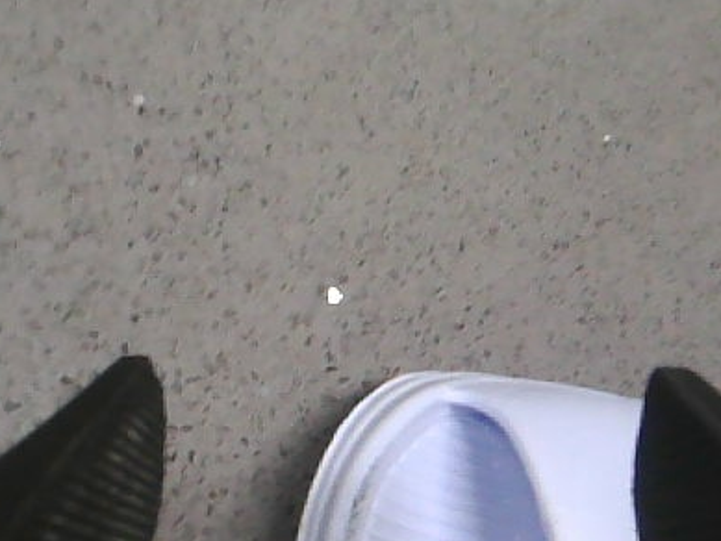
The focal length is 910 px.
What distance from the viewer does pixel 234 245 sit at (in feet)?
0.816

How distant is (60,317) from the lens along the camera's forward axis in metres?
0.215

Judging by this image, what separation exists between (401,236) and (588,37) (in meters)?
0.180

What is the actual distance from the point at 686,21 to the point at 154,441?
436mm

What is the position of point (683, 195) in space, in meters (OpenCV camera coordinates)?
(0.135, -0.031, 0.377)

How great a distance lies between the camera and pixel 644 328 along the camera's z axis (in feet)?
1.045

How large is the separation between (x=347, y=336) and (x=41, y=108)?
10.0cm

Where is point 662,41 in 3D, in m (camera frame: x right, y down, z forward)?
(0.150, -0.113, 0.440)

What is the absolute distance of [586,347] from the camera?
0.984ft

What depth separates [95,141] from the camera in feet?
0.797

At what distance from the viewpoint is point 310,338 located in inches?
9.75

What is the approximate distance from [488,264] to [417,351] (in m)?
0.048

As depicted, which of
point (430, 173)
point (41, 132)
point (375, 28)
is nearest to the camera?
point (41, 132)

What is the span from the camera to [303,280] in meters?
0.255

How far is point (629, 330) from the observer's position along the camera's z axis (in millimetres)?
315

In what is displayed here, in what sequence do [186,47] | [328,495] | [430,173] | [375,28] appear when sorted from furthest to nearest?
[375,28] > [430,173] > [186,47] > [328,495]

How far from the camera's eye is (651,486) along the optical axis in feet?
0.365

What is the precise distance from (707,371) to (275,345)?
16.7 centimetres

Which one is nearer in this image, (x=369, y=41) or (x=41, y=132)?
(x=41, y=132)

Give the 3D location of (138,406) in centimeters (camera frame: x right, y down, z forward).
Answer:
(-2.3, 1.4, 10.1)

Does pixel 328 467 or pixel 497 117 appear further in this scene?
pixel 497 117

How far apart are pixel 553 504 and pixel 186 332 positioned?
3.75 inches
